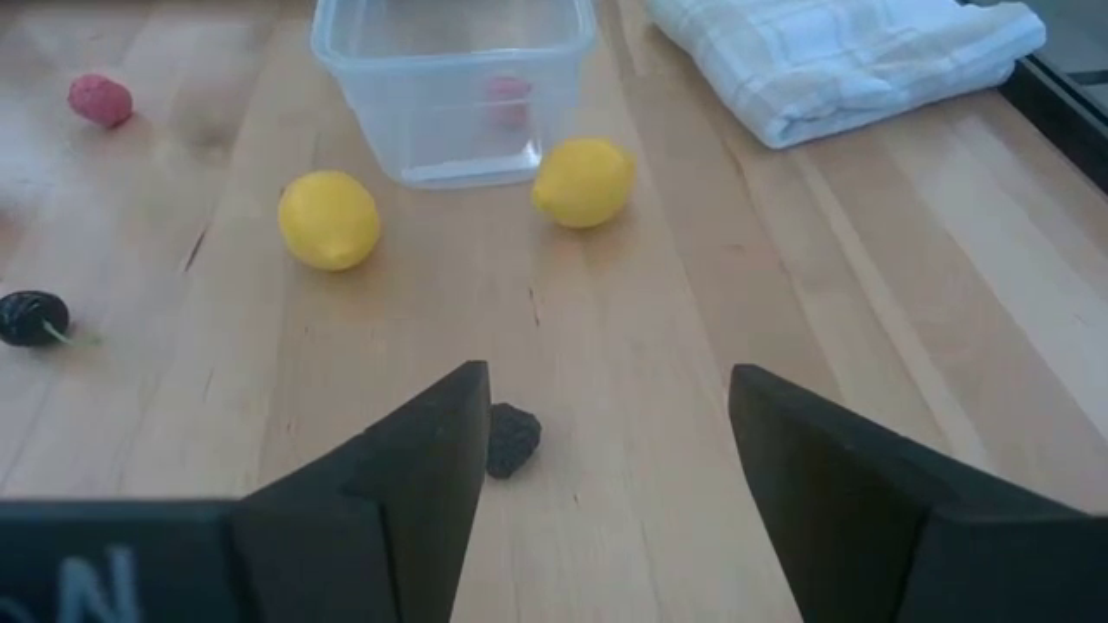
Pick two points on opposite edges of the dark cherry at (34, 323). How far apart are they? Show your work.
True size ≈ 2.3 cm
Edge pixels: (34, 291), (34, 345)
Apparent size = 345 - 291 = 54 px
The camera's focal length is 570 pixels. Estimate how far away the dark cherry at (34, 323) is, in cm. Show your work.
Depth = focal length · true size / apparent size = 570 · 2.3 / 54 = 24.3 cm
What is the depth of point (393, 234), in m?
0.286
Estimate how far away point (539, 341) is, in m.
0.247
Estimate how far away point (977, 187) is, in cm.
30.4
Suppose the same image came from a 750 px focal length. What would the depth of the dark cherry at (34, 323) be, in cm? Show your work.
Depth = focal length · true size / apparent size = 750 · 2.3 / 54 = 31.9 cm
